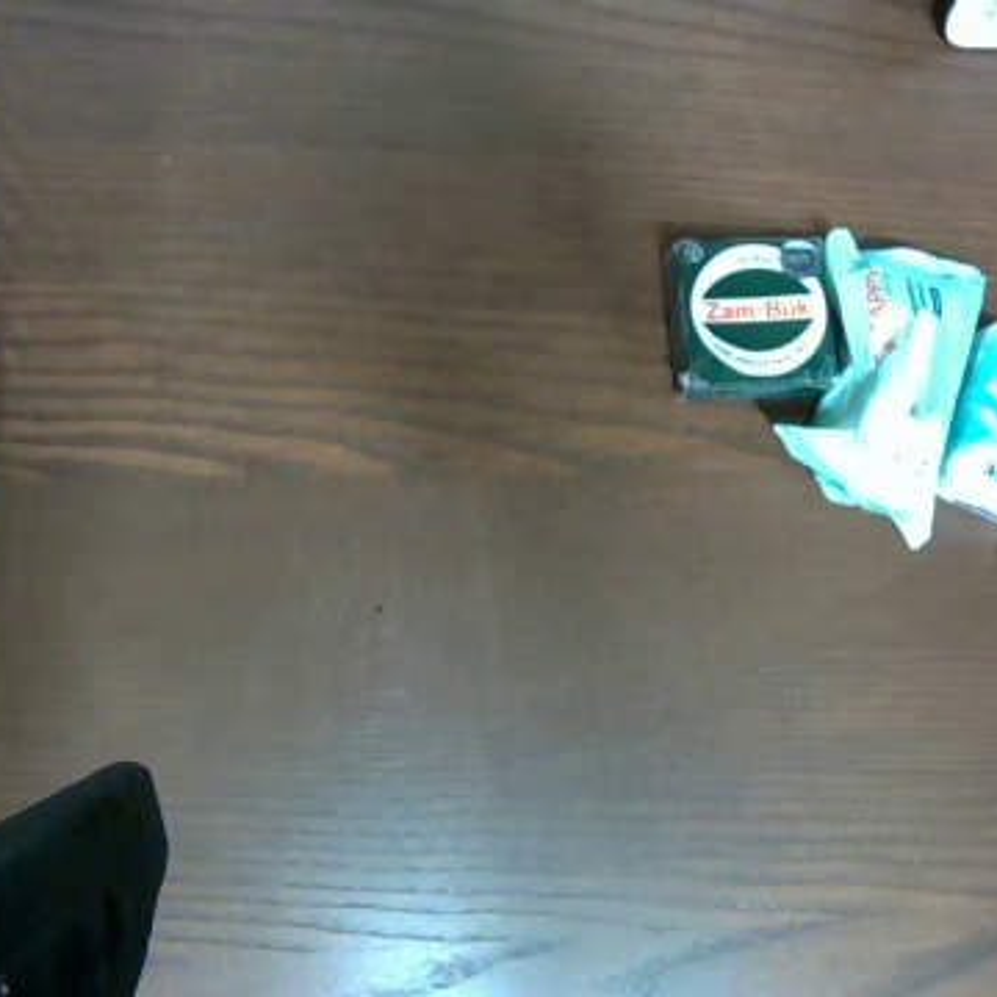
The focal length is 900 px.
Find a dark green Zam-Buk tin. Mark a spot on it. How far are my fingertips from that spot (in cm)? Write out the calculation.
Where the fingertips would meet: at (579, 819), depth ~ 9.5 cm
Dark green Zam-Buk tin: at (757, 342), depth ~ 36.0 cm
Forward = object depth - fingertip depth = 36.0 - 9.5 = 26.5 cm
Right of the fingertips ~ 6.9 cm
Down from the fingertips ~ -9.8 cm
Straight-line distance = sqrt(forward**2 + right**2 + down**2) = sqrt(26.5**2 + 6.9**2 + (-9.8)**2) = 29.1 cm
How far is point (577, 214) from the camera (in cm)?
38.8
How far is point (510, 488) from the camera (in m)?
0.366
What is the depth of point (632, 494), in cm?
37.1
